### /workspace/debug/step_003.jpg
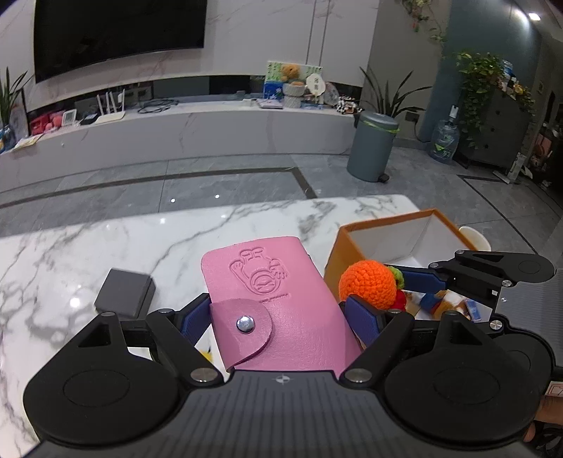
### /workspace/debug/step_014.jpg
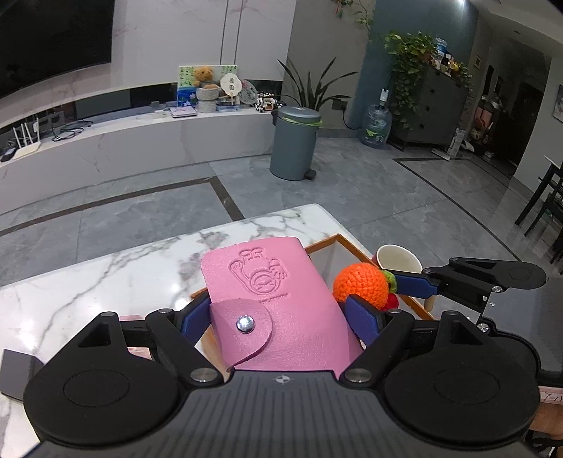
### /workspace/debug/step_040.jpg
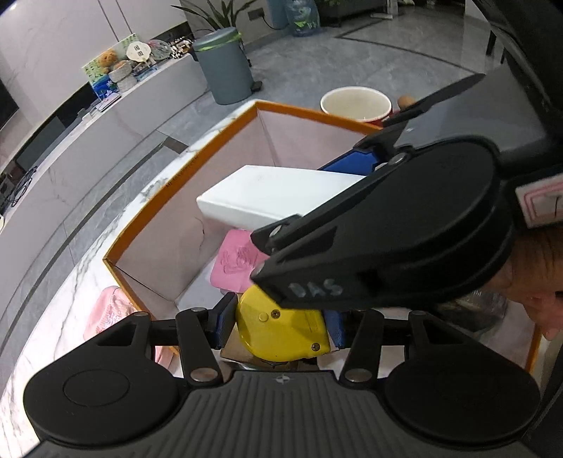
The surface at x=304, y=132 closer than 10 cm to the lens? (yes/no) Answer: No.
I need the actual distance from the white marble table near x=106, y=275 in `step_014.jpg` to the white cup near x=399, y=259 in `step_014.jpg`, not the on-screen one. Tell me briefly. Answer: 47.6 cm or so.
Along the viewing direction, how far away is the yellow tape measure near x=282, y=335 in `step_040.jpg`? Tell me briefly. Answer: That's 12.0 cm.
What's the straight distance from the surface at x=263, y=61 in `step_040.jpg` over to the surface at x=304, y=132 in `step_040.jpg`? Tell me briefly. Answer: I'd say 170.8 cm.
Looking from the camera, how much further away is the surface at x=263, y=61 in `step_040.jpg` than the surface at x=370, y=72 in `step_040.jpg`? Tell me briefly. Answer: By about 34.1 cm.
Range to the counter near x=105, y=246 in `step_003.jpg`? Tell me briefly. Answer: Estimated at 39.6 cm.
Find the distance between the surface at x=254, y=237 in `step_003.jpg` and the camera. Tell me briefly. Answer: About 46.0 cm.
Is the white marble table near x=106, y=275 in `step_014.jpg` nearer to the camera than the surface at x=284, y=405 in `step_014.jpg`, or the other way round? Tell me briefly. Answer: Pretty sure it's the surface at x=284, y=405 in `step_014.jpg`.
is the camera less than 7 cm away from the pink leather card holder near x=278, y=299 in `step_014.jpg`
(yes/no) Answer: No.
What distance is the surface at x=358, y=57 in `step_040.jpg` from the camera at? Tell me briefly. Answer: The camera is 133.4 cm from the surface at x=358, y=57 in `step_040.jpg`.
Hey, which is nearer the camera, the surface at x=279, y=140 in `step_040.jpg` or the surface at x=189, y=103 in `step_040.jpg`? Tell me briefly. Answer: The closer one is the surface at x=279, y=140 in `step_040.jpg`.
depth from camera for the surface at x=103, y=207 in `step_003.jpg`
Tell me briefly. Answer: I'd estimate 108.0 cm.
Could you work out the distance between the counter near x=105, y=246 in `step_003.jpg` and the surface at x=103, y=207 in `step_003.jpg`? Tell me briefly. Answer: The distance is about 90.5 cm.
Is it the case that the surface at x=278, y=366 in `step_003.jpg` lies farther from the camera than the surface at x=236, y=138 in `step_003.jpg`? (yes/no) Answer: No.
